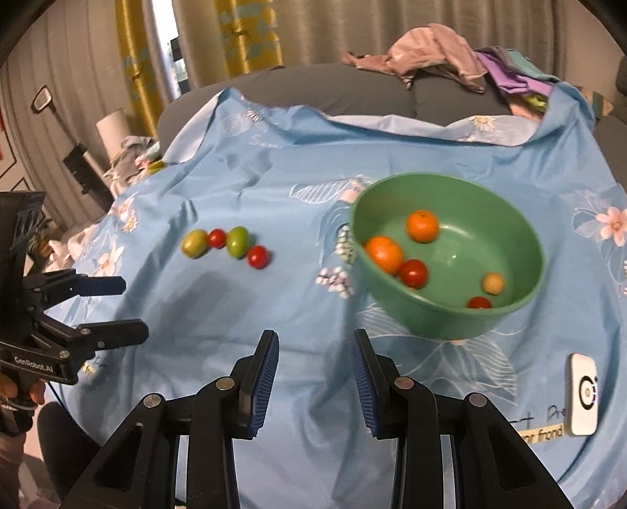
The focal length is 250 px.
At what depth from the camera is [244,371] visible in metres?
0.08

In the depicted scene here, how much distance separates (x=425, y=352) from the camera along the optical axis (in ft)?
0.66

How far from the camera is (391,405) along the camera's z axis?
0.221ft

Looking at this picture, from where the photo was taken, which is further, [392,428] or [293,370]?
[293,370]

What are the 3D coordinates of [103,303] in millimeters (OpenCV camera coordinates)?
(-332, 70, 289)

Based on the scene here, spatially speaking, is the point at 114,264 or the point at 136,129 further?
the point at 136,129

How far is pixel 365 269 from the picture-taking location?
213 millimetres

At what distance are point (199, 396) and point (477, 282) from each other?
290 millimetres

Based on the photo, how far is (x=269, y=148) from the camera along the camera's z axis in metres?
0.58

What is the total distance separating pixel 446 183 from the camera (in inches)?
10.92

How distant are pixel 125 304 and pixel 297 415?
260 millimetres

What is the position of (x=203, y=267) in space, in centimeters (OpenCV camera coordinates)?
(-15.0, 1.6, 32.1)

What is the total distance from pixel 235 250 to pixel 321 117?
414 millimetres

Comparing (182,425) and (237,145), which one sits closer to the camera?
(182,425)

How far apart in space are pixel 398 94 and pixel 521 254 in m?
0.50

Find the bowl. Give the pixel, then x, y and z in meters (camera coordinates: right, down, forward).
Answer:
(460,321), at (0.110, 0.048, 0.160)

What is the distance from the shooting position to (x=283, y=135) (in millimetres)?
582

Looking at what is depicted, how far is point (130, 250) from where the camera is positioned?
370 millimetres
